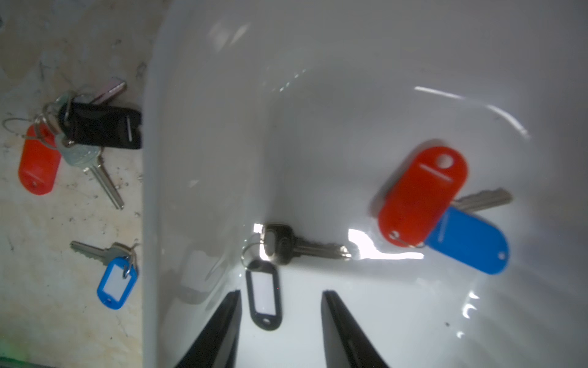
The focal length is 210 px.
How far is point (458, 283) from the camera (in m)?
0.112
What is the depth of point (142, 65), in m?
0.115
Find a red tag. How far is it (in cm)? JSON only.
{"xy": [419, 198], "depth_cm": 9.7}
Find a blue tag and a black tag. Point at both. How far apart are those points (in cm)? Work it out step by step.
Blue tag: at (464, 238), depth: about 9.8 cm
Black tag: at (103, 125), depth: about 11.9 cm
Offset across the image: about 20.0 cm
Depth offset = 11.9 - 9.8 = 2.1 cm
Distance = sqrt(offset across the image^2 + depth offset^2) = sqrt(20.0^2 + 2.1^2) = 20.1 cm
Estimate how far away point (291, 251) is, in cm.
12.2
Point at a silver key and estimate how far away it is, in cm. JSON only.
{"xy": [80, 155], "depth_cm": 12.8}
